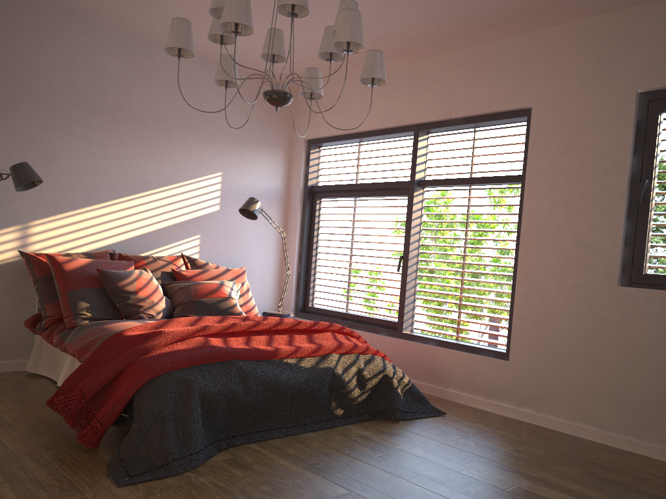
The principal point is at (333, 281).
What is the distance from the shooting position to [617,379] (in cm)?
382

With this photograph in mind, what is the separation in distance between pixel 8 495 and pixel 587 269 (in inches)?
143

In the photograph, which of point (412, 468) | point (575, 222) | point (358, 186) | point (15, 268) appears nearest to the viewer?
point (412, 468)

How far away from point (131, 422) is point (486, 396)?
2.68 meters

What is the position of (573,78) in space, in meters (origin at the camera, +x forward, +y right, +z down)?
(4.09, 1.71, -1.44)

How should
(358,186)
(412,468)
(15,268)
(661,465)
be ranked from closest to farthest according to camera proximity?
(412,468) < (661,465) < (15,268) < (358,186)

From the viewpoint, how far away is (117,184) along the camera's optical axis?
199 inches

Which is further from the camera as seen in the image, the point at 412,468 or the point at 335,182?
the point at 335,182

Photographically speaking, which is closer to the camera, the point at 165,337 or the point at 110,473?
the point at 110,473

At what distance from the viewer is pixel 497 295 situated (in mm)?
4675

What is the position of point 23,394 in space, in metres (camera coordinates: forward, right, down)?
(3.99, -2.15, 0.78)

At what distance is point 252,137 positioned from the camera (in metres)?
5.99

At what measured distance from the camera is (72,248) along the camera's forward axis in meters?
4.86

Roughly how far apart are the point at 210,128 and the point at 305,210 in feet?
4.30

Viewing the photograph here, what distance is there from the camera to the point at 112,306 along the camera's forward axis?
436 centimetres

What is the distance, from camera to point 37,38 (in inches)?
179

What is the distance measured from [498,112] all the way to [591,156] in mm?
889

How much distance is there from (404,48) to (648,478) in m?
3.68

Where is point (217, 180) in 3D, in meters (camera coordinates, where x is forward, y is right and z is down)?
(5.75, -1.15, -1.01)

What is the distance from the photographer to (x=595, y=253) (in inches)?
155

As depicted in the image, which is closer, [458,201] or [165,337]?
[165,337]

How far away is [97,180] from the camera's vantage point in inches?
195

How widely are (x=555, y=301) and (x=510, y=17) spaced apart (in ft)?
6.75
